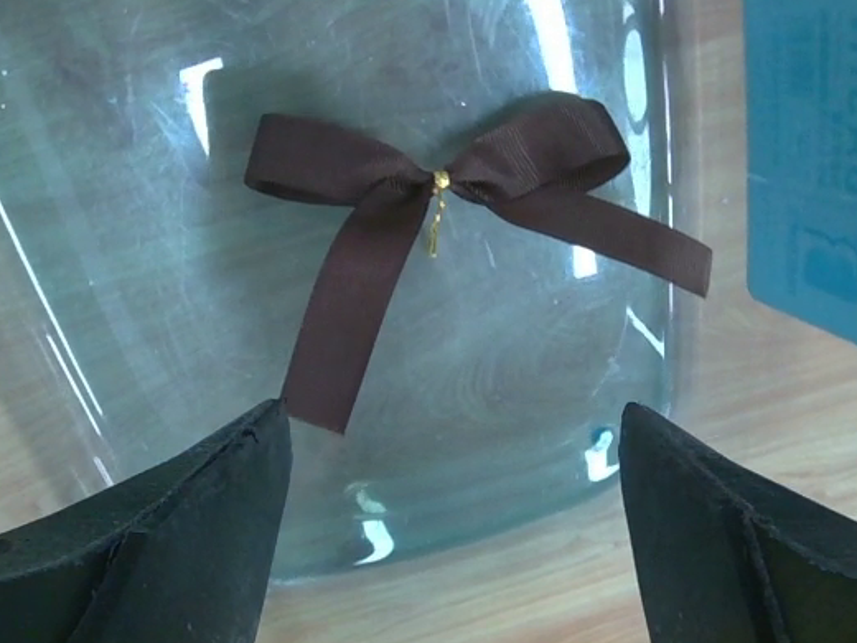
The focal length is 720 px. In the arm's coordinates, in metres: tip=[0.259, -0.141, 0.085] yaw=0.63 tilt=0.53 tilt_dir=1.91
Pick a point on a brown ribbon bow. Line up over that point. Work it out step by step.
Brown ribbon bow: at (508, 165)
Going straight down, the gripper lands at: (410, 294)
Gap right in the picture ≈ 0.026 m
Gap up in the picture ≈ 0.042 m
Picture right, in the arm's axes = (cos(yaw), sin(yaw)) = (cos(0.63), sin(0.63)) = (0.808, 0.589)
Picture up, in the arm's axes = (-sin(yaw), cos(yaw)) = (-0.589, 0.808)
Move = gap right × picture right + gap up × picture up = 0.026 × (0.808, 0.589) + 0.042 × (-0.589, 0.808) = (-0.004, 0.049) m
New position = tip + move = (0.259, -0.141) + (-0.004, 0.049) = (0.255, -0.092) m
Distance to move = √((-0.004)² + 0.049²) = 0.049 m
Lined up already (within 0.02 m)? 0.049 ≥ 0.02, so no
